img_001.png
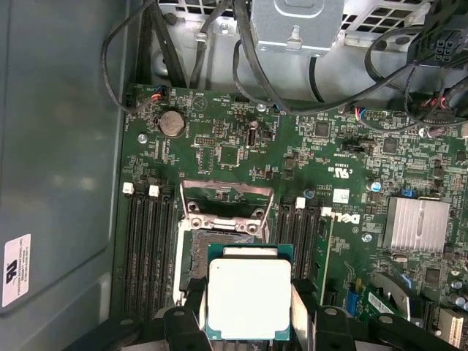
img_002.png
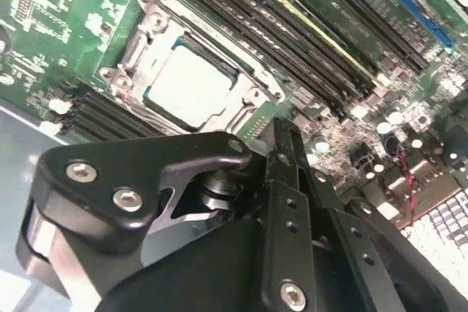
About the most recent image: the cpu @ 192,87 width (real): 0.04 metres.
